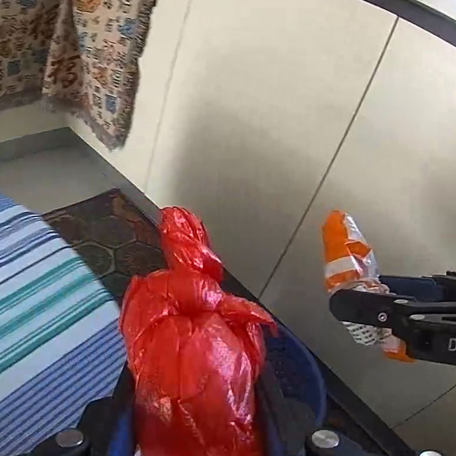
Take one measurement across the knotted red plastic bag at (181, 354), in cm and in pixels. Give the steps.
Actual size ≈ 4.3 cm
Opposite edges: (127, 351), (264, 359)
Apparent size = √((264 − 127)² + (359 − 351)²) = 137 px
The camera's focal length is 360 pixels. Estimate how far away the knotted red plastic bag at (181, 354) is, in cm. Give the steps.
Depth = focal length × actual size / apparent size = 360 × 4.3 / 137 = 11.3 cm
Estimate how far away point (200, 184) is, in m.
0.768
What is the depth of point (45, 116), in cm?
101.2
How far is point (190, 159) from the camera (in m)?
0.757
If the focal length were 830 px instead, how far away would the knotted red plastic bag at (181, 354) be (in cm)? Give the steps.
Depth = focal length × actual size / apparent size = 830 × 4.3 / 137 = 26.1 cm
